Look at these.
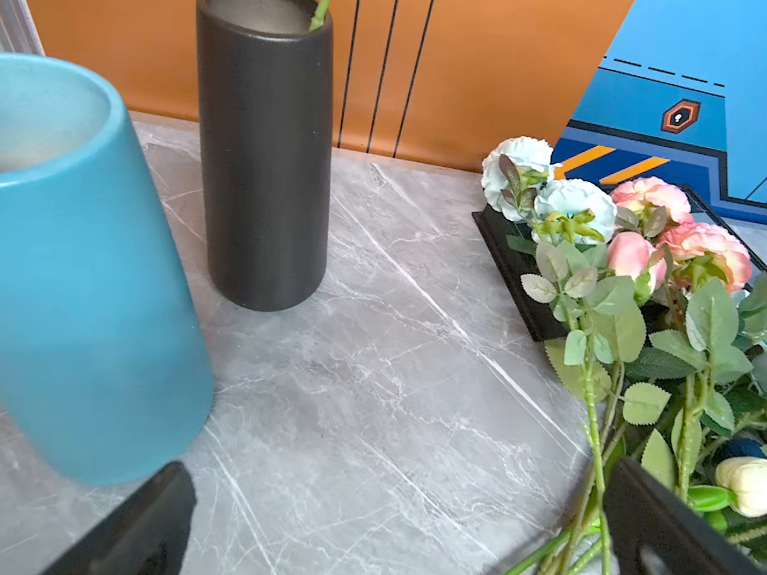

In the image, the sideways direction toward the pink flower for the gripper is right.
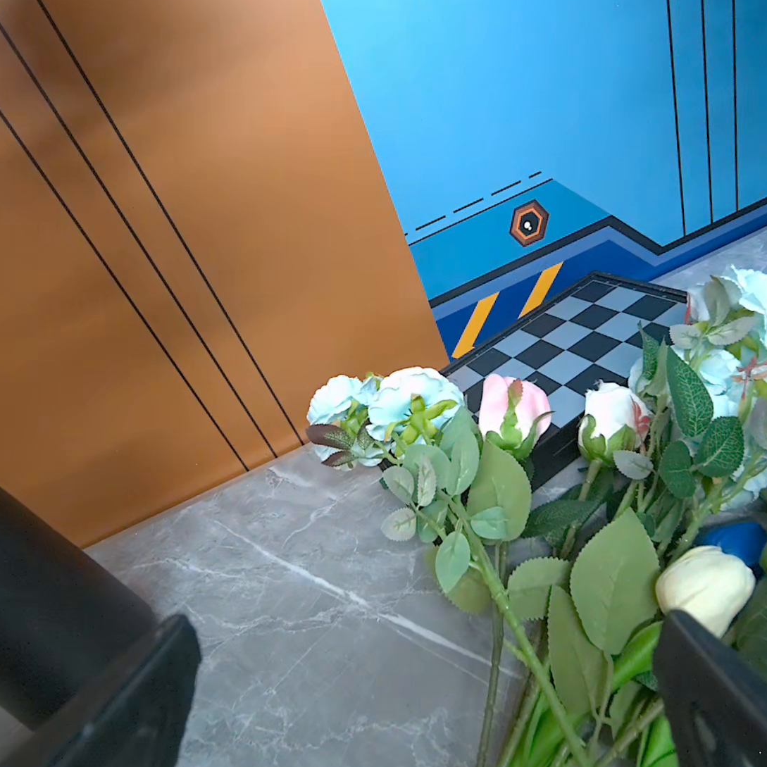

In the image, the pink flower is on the right.
